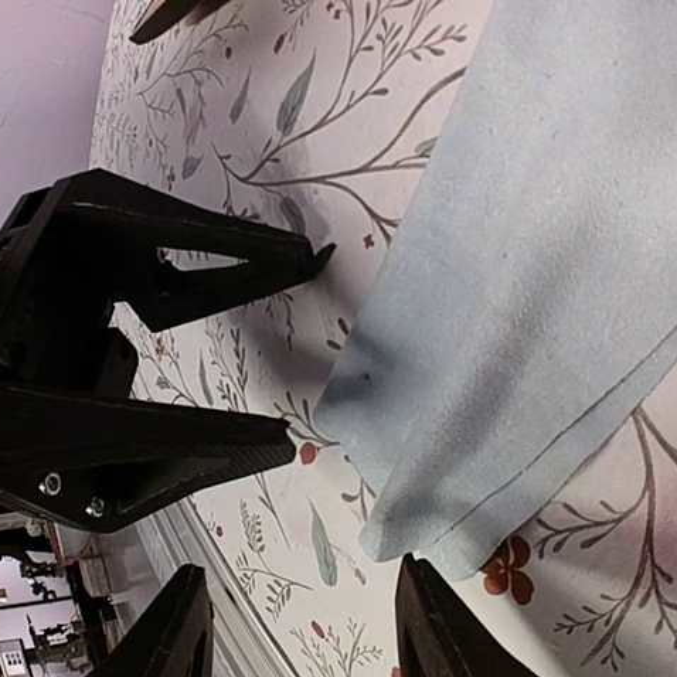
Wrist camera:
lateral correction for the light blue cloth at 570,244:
right
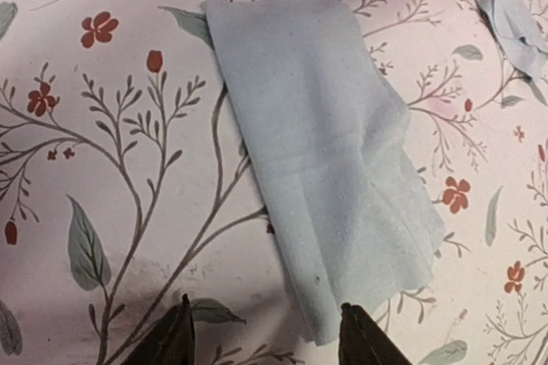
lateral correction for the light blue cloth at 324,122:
right
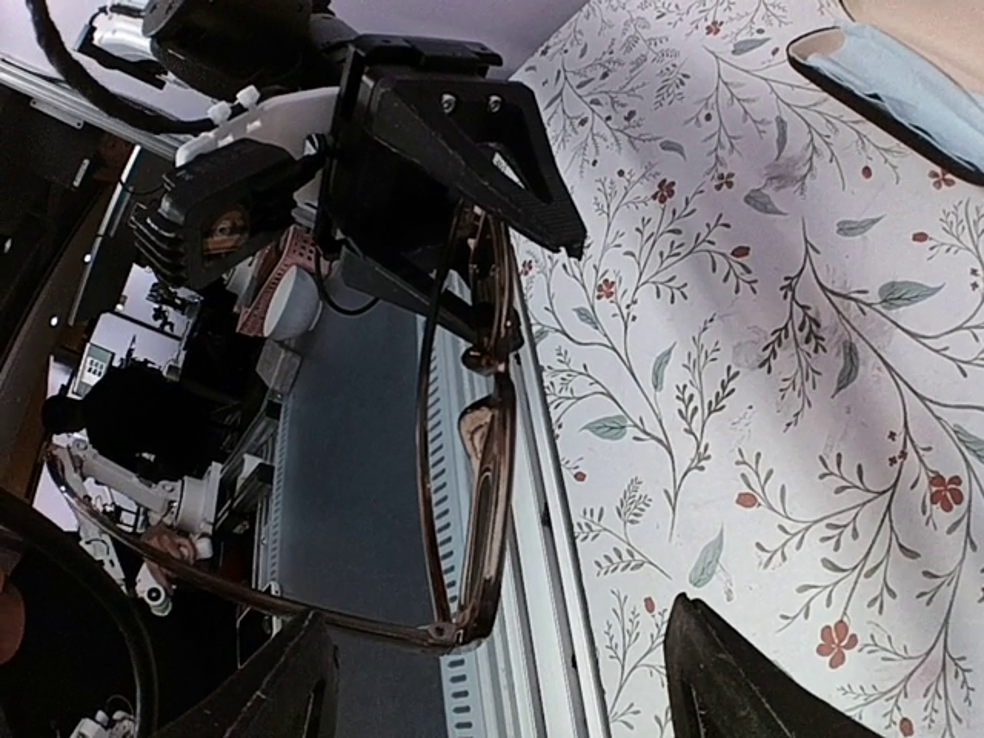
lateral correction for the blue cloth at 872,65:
right
